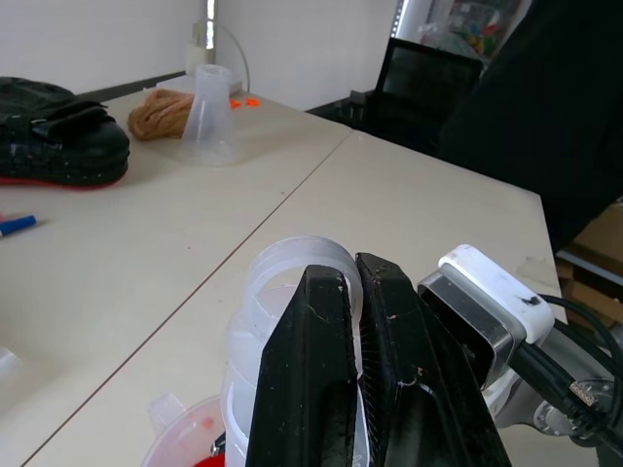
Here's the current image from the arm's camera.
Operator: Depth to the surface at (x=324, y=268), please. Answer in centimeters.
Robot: It's roughly 8.6 centimeters from the lens.
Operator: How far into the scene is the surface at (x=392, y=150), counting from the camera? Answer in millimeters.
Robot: Roughly 796 millimeters.
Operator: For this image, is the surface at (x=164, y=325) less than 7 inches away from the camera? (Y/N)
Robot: N
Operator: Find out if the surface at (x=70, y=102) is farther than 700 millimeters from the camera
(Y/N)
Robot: N
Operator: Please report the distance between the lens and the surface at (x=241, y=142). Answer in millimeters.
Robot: Close to 653 millimeters.
